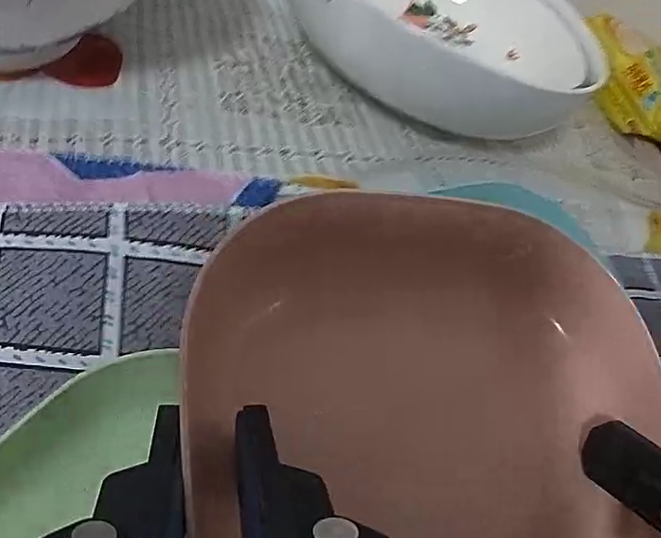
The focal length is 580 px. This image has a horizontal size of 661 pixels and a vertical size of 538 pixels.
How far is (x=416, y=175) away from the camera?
0.874 ft

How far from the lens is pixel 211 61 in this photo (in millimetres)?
277

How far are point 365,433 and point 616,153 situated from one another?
1.095ft

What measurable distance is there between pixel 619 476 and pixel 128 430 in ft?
0.468

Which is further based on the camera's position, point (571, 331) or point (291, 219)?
point (571, 331)

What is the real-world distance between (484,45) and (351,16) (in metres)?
0.158

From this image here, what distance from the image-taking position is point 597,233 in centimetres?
30.1

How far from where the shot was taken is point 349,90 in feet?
0.994

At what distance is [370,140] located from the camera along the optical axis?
281mm

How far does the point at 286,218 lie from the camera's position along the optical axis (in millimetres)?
145

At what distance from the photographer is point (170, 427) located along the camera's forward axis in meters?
0.102

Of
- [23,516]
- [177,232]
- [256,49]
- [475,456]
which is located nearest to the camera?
[23,516]

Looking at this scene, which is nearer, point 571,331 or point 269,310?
point 269,310

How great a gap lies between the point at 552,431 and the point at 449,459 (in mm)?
37

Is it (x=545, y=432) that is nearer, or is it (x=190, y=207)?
(x=545, y=432)

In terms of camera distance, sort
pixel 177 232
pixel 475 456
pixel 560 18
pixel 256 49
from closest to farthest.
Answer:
pixel 475 456, pixel 177 232, pixel 256 49, pixel 560 18

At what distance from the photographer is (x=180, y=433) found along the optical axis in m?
0.101

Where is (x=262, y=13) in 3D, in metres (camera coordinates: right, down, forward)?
(-0.036, -0.155, 0.322)

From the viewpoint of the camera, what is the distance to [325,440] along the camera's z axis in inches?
5.63

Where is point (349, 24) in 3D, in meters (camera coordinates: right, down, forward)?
(0.012, -0.108, 0.241)

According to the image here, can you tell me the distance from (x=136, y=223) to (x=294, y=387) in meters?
0.084

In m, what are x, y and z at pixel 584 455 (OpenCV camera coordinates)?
(0.080, 0.055, 0.156)

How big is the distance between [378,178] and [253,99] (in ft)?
0.237
